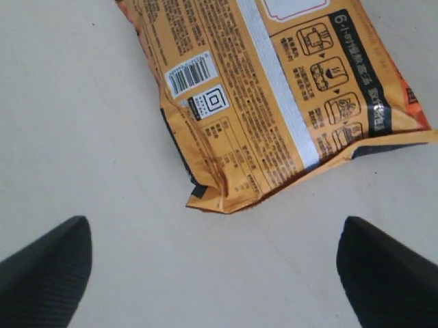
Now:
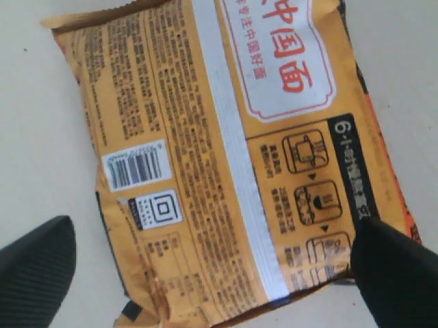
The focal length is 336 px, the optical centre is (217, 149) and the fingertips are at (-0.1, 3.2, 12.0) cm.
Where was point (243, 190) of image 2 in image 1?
[271, 74]
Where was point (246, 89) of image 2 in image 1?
[265, 1]
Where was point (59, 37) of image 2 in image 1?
[121, 2]
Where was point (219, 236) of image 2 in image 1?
[258, 112]
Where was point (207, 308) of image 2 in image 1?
[256, 175]
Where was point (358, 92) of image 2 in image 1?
out of view
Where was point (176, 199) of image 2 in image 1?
[223, 90]
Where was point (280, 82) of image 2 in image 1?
out of view
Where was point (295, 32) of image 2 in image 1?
out of view
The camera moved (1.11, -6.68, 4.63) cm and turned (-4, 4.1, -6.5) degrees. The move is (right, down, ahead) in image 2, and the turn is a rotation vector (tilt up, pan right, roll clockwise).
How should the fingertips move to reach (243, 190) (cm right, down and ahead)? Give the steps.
In image 1: (271, 74)
Lens distortion: small
Corrected for the turn = (271, 74) rotated by (4, -4.1, 6.5) degrees = (257, 55)
Parallax in y = 55 - 190 = -135 px
Pixels from centre = 55 - 149 = -94 px
Depth = (focal length · move down - pixels from centre · move ahead) / parallax = (336 · (-6.68) - (-94) · 4.63) / (-135) = (-2244.48 - (-435.22)) / (-135) = -1809.26 / (-135) = 13.4 cm
Right of the camera = (x - centre x) · depth / focal length = (243 - 217) · 13.4 / 336 = 1.0 cm
Down from the camera = (y - centre y) · depth / focal length = (190 - 149) · 13.4 / 336 = 1.6 cm
Offset = (right, down, depth) - fingertips = (1.0, 1.6, 13.4) - (-0.1, 3.2, 12.0) = (1.1, -1.6, 1.4) cm
Between the fingers? no
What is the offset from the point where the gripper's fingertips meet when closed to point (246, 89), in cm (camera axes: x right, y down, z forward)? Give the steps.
In image 1: (265, 1)
Lens distortion: small
Corrected for the turn = (265, 1) rotated by (4, -4.1, 6.5) degrees = (260, -21)
Parallax in y = -21 - 89 = -110 px
Pixels from centre = -21 - 149 = -170 px
Depth = (focal length · move down - pixels from centre · move ahead) / parallax = (336 · (-6.68) - (-170) · 4.63) / (-110) = (-2244.48 - (-787.1)) / (-110) = -1457.38 / (-110) = 13.2 cm
Right of the camera = (x - centre x) · depth / focal length = (246 - 217) · 13.2 / 336 = 1.1 cm
Down from the camera = (y - centre y) · depth / focal length = (89 - 149) · 13.2 / 336 = -2.4 cm
Offset = (right, down, depth) - fingertips = (1.1, -2.4, 13.2) - (-0.1, 3.2, 12.0) = (1.2, -5.6, 1.2) cm
Between the fingers? no
